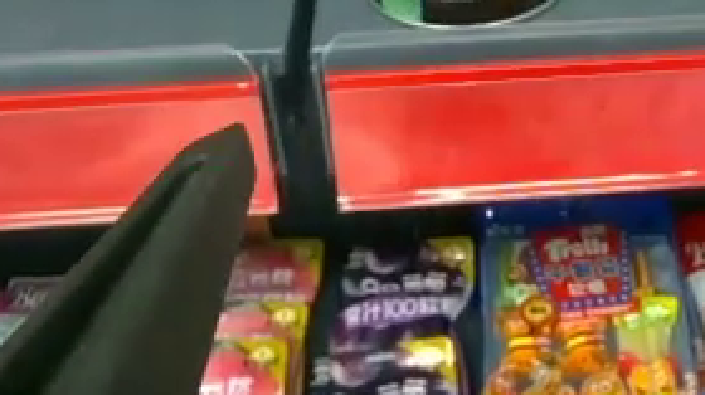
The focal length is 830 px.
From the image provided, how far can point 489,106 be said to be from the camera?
0.758 ft

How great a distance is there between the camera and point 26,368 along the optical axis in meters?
0.09

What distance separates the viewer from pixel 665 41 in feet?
0.73

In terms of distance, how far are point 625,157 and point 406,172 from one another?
0.06 m

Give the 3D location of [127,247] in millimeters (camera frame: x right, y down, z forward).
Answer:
(-26, 6, 106)

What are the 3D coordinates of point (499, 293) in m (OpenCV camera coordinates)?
(0.111, 0.073, 0.616)

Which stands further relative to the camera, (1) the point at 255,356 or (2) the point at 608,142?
(1) the point at 255,356

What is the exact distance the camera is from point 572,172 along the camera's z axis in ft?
0.77

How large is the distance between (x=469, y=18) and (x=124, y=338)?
0.17 meters

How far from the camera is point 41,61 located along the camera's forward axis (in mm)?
256

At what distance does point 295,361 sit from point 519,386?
0.549ft

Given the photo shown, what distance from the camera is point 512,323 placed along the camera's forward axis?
59.8 cm

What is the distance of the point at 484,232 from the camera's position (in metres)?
0.65

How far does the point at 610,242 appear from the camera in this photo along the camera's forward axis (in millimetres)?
627

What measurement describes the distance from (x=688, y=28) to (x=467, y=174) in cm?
7.6

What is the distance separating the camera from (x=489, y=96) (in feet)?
0.76

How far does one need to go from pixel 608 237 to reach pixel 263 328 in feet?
0.90

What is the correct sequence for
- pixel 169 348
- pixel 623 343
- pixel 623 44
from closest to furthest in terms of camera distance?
pixel 169 348 < pixel 623 44 < pixel 623 343

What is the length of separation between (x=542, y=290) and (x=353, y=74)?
41.3cm

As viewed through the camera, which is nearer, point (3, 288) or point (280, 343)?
point (280, 343)

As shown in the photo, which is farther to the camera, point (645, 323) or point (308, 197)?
point (645, 323)

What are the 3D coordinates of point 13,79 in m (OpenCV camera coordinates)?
(-0.093, -0.033, 0.256)

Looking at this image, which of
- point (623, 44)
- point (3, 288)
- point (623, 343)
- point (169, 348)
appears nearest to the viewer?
point (169, 348)
